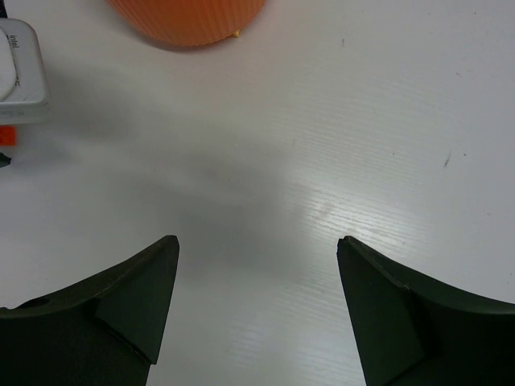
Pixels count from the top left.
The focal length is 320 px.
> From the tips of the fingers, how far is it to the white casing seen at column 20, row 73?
about 12.9 centimeters
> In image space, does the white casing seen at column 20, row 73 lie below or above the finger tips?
above
